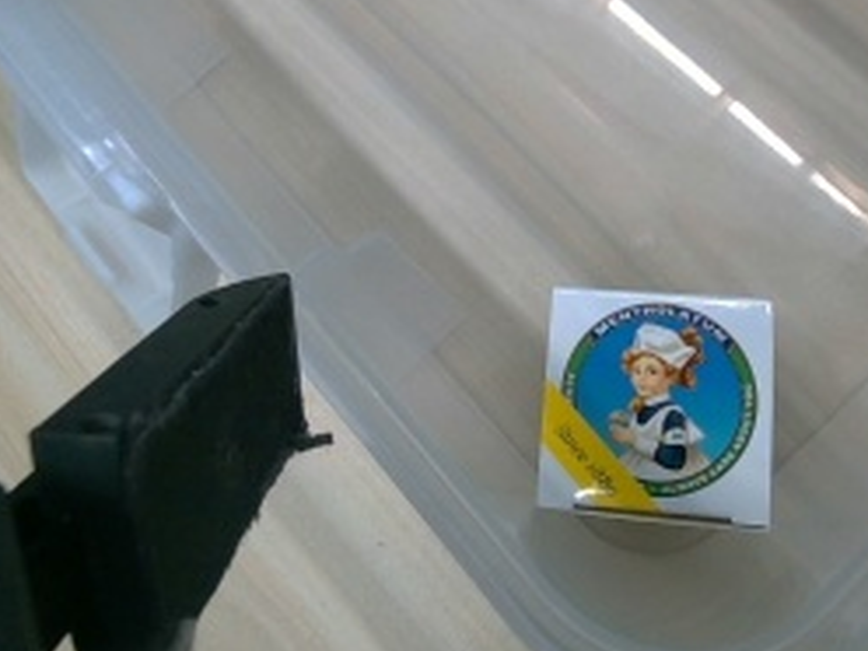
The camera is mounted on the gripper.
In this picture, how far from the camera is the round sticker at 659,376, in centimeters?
15.0 cm.
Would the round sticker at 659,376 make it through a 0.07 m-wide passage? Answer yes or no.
Yes.
